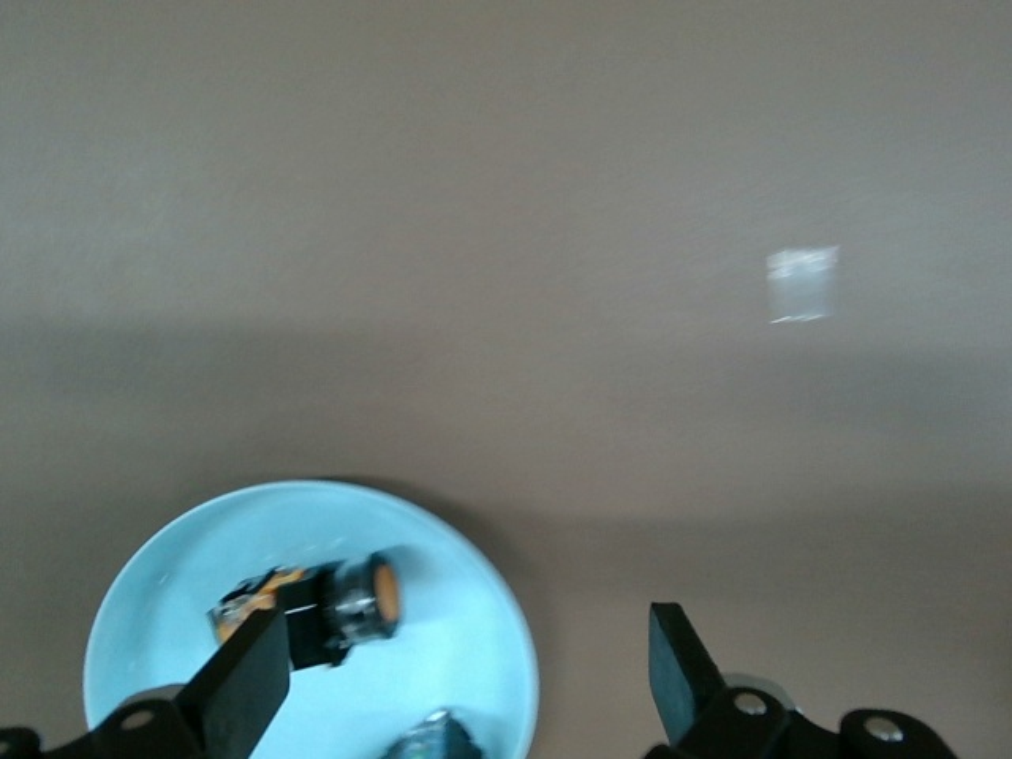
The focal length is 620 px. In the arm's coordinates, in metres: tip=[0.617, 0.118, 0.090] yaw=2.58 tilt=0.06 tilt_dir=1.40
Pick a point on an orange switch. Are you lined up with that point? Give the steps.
Orange switch: pixel (340, 598)
Going straight down, the gripper lands at: (482, 495)
Gap right in the image ≈ -0.055 m
Gap up in the image ≈ -0.030 m
Image right, in the arm's axes = (cos(yaw), sin(yaw)) = (cos(2.58), sin(2.58)) = (-0.846, 0.533)
Image up, in the arm's axes = (-sin(yaw), cos(yaw)) = (-0.533, -0.846)
Move = gap right × image right + gap up × image up = -0.055 × (-0.846, 0.533) + (-0.030) × (-0.533, -0.846) = (0.063, -0.004) m
Goal = tip + move = (0.617, 0.118) + (0.063, -0.004) = (0.680, 0.114) m
Distance to move = √(0.063² + (-0.004)²) = 0.063 m
Lined up (within 0.02 m)? 0.063 ≥ 0.02, so no
